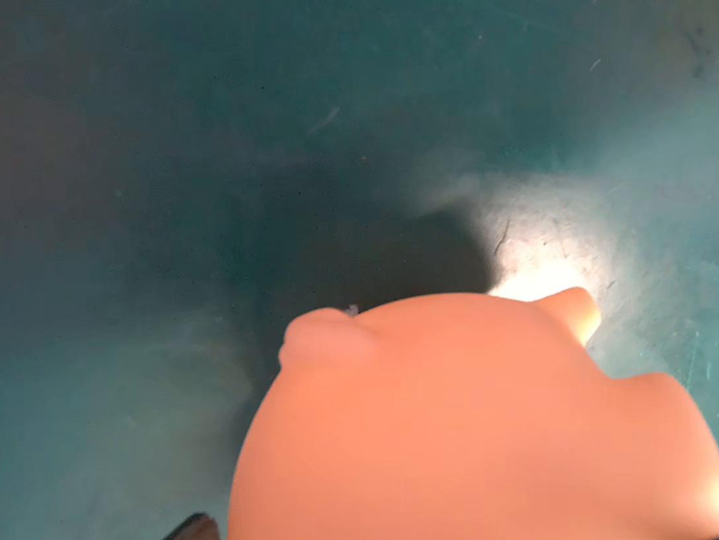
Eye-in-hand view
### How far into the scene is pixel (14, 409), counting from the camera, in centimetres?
15.2 centimetres.

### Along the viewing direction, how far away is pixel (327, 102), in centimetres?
13.3 centimetres.

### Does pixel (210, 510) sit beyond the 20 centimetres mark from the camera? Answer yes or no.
No.

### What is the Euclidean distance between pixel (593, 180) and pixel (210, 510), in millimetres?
177 millimetres.

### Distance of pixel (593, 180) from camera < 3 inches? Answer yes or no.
No.

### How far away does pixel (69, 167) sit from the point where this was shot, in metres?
0.133 metres.

